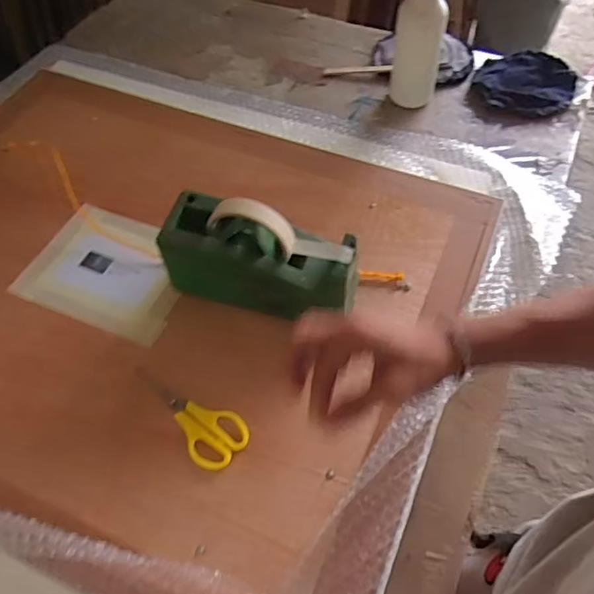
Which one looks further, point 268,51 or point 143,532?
point 268,51

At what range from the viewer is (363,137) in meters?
0.82

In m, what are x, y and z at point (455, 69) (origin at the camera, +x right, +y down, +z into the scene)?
(0.274, -0.394, 0.912)

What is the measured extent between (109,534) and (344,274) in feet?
1.06

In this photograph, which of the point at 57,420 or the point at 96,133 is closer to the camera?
the point at 57,420

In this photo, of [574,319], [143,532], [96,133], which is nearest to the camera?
[574,319]

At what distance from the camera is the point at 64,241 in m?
0.65

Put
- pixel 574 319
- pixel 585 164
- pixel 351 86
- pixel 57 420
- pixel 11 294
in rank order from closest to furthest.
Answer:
pixel 574 319
pixel 57 420
pixel 11 294
pixel 351 86
pixel 585 164

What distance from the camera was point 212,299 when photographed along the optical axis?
24.08 inches

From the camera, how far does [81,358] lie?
56.6 centimetres

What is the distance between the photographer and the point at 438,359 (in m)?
0.37

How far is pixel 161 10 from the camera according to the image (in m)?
1.01

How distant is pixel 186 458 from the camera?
0.51 meters

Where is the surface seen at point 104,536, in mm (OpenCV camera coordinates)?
(-173, 215, 472)

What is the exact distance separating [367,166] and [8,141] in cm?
51.2

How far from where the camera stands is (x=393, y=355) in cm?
37.0

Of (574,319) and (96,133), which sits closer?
(574,319)

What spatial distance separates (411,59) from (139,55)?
0.49 meters

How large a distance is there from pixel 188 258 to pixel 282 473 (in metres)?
0.24

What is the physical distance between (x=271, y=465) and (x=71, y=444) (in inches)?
7.75

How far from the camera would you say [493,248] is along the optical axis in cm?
64.6

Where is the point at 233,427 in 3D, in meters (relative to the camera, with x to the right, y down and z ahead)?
(-0.062, 0.129, 0.519)

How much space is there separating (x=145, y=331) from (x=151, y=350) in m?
0.03
